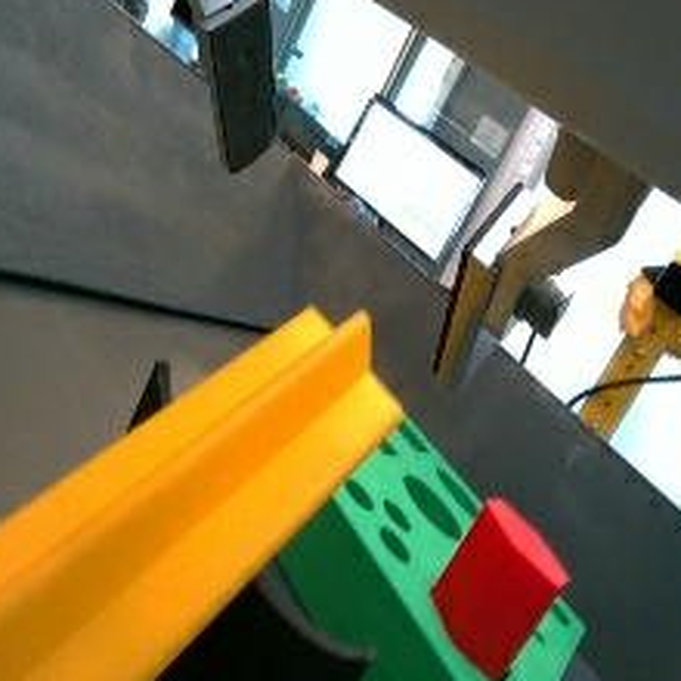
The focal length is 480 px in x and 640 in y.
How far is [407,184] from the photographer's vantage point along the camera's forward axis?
2525 mm

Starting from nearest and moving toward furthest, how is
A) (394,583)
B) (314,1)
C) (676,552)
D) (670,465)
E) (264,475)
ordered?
(264,475)
(394,583)
(676,552)
(670,465)
(314,1)

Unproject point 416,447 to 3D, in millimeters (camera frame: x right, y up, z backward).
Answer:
(73, -77, -469)

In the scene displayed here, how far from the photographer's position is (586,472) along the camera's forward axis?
524mm

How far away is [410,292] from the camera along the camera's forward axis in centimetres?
62.0

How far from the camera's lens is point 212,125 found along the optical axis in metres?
0.529

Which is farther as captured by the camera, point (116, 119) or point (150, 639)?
point (116, 119)

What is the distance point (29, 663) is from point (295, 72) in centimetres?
530.5

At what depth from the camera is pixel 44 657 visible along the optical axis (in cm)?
11.5

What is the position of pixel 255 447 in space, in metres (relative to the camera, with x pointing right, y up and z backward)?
(-0.027, -0.026, -0.153)

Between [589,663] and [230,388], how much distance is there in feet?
1.591

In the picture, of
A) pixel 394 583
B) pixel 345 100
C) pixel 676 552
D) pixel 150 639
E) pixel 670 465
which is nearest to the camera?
pixel 150 639

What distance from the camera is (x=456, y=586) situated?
0.256 metres

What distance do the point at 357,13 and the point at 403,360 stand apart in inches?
189.08

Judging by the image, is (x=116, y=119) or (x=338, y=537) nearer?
(x=338, y=537)

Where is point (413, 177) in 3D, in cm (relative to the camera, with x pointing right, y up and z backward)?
(37.6, 63.3, -251.7)

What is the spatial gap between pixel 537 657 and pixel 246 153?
0.281 meters

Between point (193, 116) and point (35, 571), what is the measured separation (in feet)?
1.494

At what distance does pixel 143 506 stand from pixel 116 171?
332mm

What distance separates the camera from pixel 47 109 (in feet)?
1.135

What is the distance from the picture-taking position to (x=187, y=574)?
0.135 metres

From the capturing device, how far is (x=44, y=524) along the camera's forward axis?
132mm
